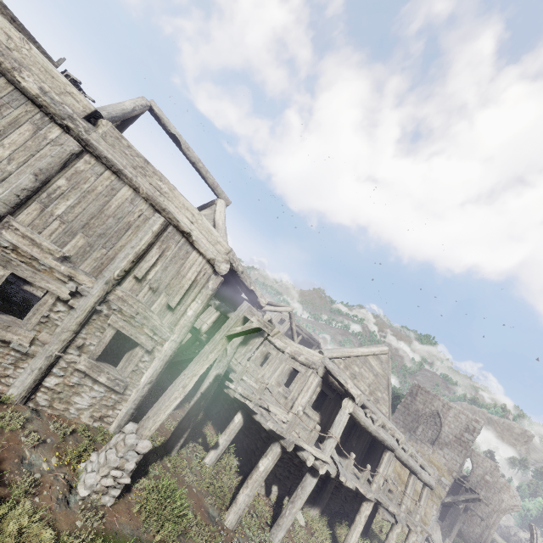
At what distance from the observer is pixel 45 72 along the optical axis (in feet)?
17.9

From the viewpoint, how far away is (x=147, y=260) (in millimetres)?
7090

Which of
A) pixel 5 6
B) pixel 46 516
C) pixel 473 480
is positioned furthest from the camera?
pixel 473 480

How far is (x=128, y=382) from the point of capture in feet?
23.9

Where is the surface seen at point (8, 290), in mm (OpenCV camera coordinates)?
(-10700, 778, 11062)

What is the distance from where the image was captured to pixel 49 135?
5.65m

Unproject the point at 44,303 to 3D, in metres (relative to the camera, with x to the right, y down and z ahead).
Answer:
(-4.96, 0.70, 5.93)

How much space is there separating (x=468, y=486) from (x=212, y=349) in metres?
28.5

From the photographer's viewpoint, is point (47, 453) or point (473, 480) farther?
point (473, 480)

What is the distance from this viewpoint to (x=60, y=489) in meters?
4.96

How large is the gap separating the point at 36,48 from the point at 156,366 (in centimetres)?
752

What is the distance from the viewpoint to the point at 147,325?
735 centimetres

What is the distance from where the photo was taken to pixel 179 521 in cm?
614

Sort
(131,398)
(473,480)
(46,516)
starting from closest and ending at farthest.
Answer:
(46,516), (131,398), (473,480)

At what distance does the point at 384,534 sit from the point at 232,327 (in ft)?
79.6

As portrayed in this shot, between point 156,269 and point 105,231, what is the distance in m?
1.51

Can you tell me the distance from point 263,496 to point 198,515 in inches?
212

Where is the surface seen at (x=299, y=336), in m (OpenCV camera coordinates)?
(3.86, 8.81, 36.84)

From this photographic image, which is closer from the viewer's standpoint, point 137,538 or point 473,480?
point 137,538

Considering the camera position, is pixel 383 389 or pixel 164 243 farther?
pixel 383 389

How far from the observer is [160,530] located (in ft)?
18.1

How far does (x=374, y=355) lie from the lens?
49.0 feet

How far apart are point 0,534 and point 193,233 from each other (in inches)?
249
